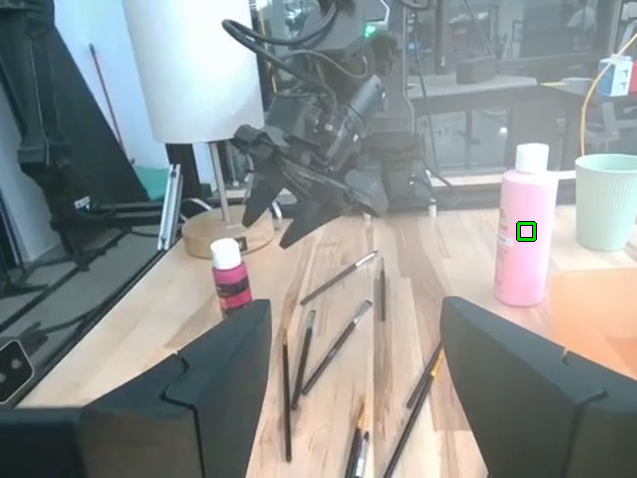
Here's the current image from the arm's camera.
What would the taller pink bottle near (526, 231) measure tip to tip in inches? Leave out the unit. 6.5
